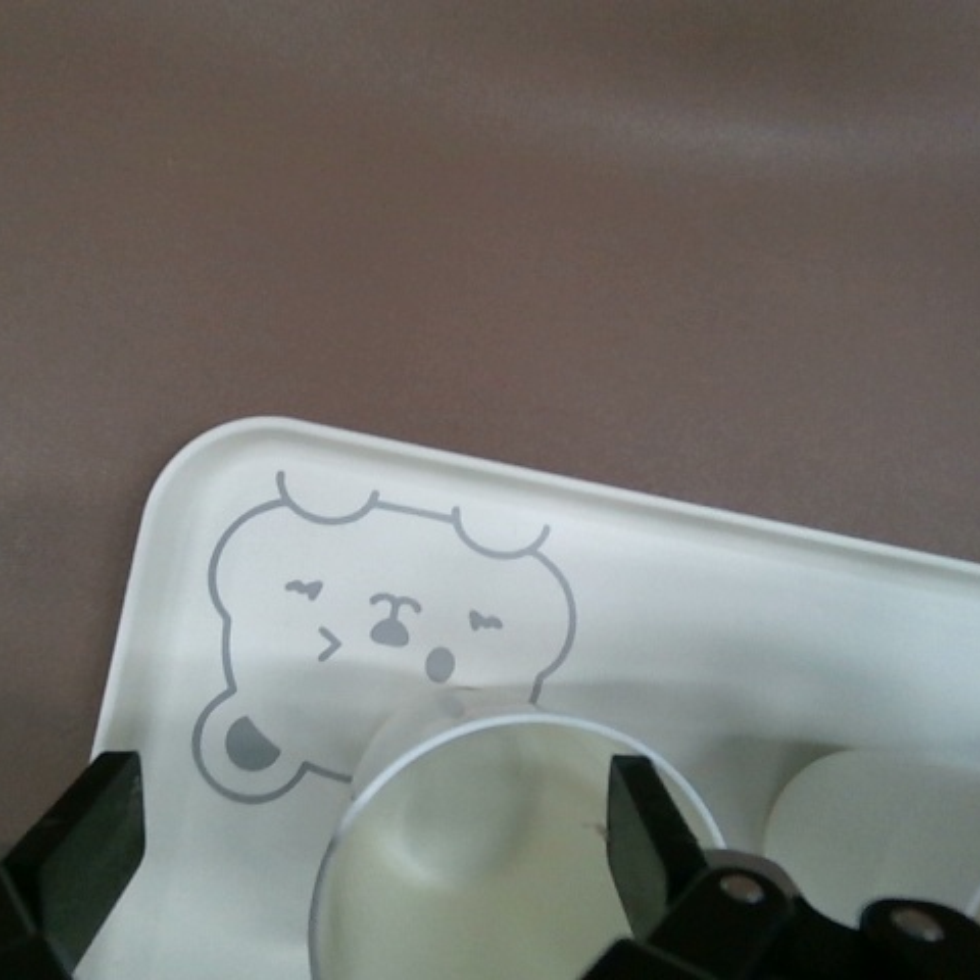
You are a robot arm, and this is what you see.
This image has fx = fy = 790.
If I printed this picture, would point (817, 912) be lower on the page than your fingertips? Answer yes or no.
Yes.

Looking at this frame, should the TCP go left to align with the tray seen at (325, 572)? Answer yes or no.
Yes

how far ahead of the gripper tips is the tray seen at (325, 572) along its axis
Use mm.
The tray seen at (325, 572) is 59 millimeters ahead.

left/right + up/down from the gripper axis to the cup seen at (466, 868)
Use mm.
Move 22 millimeters right and 44 millimeters down.

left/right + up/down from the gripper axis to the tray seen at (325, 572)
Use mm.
Go 17 millimeters left and 37 millimeters up.

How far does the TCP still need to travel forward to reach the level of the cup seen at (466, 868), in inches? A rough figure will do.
About 2 inches.

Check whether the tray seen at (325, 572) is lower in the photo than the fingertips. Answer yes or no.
No.

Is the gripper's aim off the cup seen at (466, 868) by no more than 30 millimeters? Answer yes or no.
No

